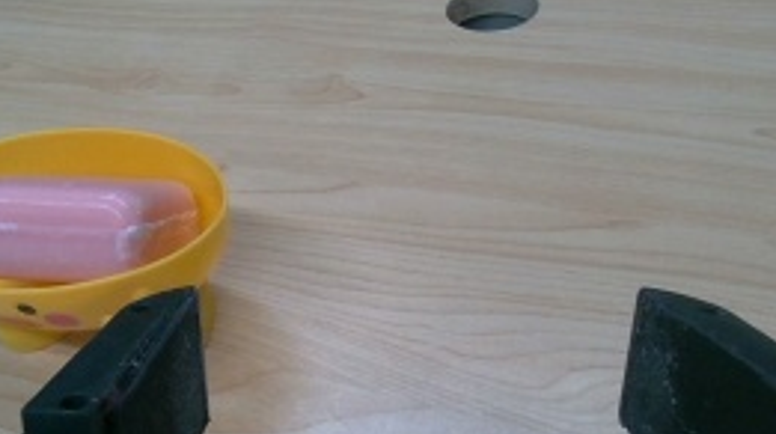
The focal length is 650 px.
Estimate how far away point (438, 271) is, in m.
0.243
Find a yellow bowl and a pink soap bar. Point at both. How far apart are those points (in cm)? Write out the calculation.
Yellow bowl: at (37, 313), depth: about 19.5 cm
Pink soap bar: at (1, 227), depth: about 18.8 cm
Offset across the image: about 2.6 cm
Depth offset = 19.5 - 18.8 = 0.7 cm
Total distance = sqrt(offset across the image^2 + depth offset^2) = sqrt(2.6^2 + 0.7^2) = 2.7 cm
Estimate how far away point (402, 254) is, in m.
0.250
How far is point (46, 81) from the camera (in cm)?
37.1
